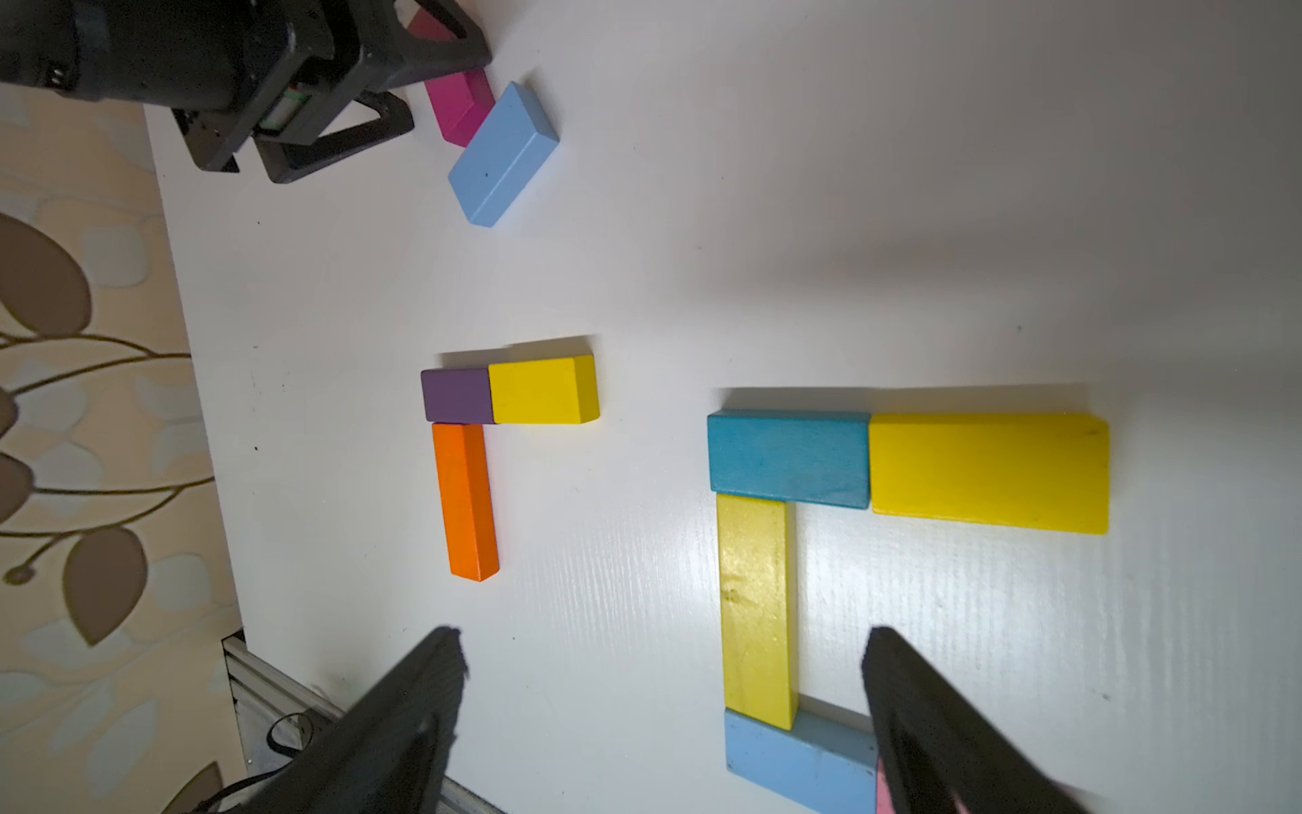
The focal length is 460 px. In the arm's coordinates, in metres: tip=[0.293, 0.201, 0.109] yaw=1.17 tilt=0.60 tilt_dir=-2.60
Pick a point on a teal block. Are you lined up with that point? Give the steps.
Teal block: at (780, 456)
Where the gripper would land if lowered straight down: (773, 517)
Gap right in the picture ≈ 0.002 m
Gap up in the picture ≈ 0.024 m
Picture right, in the arm's axes = (cos(yaw), sin(yaw)) = (cos(1.17), sin(1.17)) = (0.390, 0.921)
Picture up, in the arm's axes = (-sin(yaw), cos(yaw)) = (-0.921, 0.390)
Move = gap right * picture right + gap up * picture up = 0.002 * (0.390, 0.921) + 0.024 * (-0.921, 0.390) = (-0.021, 0.011) m
Target = tip + move = (0.293, 0.201) + (-0.021, 0.011) = (0.272, 0.212) m
Length of the move = sqrt((-0.021)^2 + 0.011^2) = 0.024 m
Lined up (within 0.02 m)? 0.024 >= 0.02, so no
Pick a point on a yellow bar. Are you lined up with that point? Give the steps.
Yellow bar: at (757, 557)
Where the gripper would land if lowered straight down: (773, 517)
Gap right in the picture ≈ -0.007 m
Gap up in the picture ≈ -0.017 m
Picture right, in the arm's axes = (cos(yaw), sin(yaw)) = (cos(1.17), sin(1.17)) = (0.390, 0.921)
Picture up, in the arm's axes = (-sin(yaw), cos(yaw)) = (-0.921, 0.390)
Move = gap right * picture right + gap up * picture up = -0.007 * (0.390, 0.921) + (-0.017) * (-0.921, 0.390) = (0.013, -0.013) m
Target = tip + move = (0.293, 0.201) + (0.013, -0.013) = (0.306, 0.188) m
Length of the move = sqrt(0.013^2 + (-0.013)^2) = 0.018 m
Lined up (within 0.02 m)? 0.018 < 0.02, so yes
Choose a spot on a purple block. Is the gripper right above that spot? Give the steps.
Purple block: at (458, 397)
Where the gripper would land if lowered straight down: (773, 517)
Gap right in the picture ≈ -0.177 m
Gap up in the picture ≈ 0.033 m
Picture right, in the arm's axes = (cos(yaw), sin(yaw)) = (cos(1.17), sin(1.17)) = (0.390, 0.921)
Picture up, in the arm's axes = (-sin(yaw), cos(yaw)) = (-0.921, 0.390)
Move = gap right * picture right + gap up * picture up = -0.177 * (0.390, 0.921) + 0.033 * (-0.921, 0.390) = (-0.099, -0.150) m
Target = tip + move = (0.293, 0.201) + (-0.099, -0.150) = (0.194, 0.051) m
Length of the move = sqrt((-0.099)^2 + (-0.150)^2) = 0.180 m
Lined up (within 0.02 m)? 0.180 >= 0.02, so no
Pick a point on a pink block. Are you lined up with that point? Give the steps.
Pink block: at (458, 94)
Where the gripper would land if lowered straight down: (773, 517)
Gap right in the picture ≈ -0.160 m
Gap up in the picture ≈ 0.172 m
Picture right, in the arm's axes = (cos(yaw), sin(yaw)) = (cos(1.17), sin(1.17)) = (0.390, 0.921)
Picture up, in the arm's axes = (-sin(yaw), cos(yaw)) = (-0.921, 0.390)
Move = gap right * picture right + gap up * picture up = -0.160 * (0.390, 0.921) + 0.172 * (-0.921, 0.390) = (-0.221, -0.080) m
Target = tip + move = (0.293, 0.201) + (-0.221, -0.080) = (0.072, 0.121) m
Length of the move = sqrt((-0.221)^2 + (-0.080)^2) = 0.235 m
Lined up (within 0.02 m)? 0.235 >= 0.02, so no
